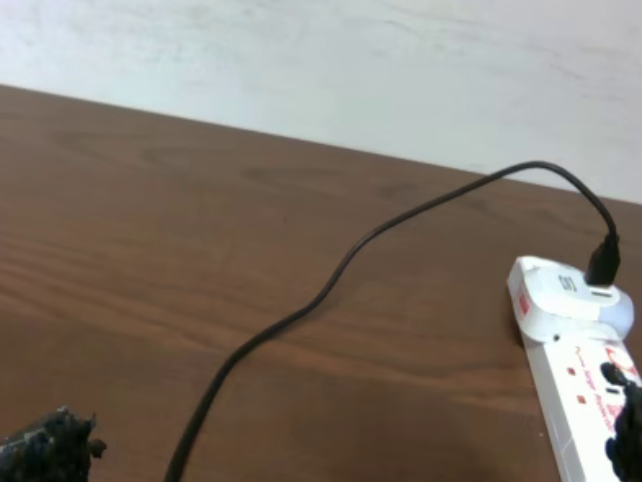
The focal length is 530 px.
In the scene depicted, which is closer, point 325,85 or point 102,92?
point 325,85

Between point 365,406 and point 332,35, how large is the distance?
1.312ft

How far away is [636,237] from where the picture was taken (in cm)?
52.4

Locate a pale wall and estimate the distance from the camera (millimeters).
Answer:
(340, 33), 556 millimeters

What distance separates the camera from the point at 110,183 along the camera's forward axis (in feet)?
1.59

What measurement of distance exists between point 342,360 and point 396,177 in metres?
0.28

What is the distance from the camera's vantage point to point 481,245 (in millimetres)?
470

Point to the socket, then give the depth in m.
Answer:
(582, 396), 0.297 m

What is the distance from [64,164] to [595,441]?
48.4cm

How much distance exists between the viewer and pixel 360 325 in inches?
14.27

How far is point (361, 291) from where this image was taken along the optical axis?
39.5 cm

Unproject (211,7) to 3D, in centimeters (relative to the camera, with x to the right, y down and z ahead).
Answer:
(-11.3, -24.2, 56.0)

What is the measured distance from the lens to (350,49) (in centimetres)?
56.3

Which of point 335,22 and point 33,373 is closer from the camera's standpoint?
point 33,373

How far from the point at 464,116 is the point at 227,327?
0.38 m

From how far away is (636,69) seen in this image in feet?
1.75

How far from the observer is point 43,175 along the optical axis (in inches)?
19.01

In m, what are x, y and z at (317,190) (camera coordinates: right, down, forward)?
(-0.003, -0.049, 0.522)

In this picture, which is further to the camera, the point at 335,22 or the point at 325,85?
the point at 325,85
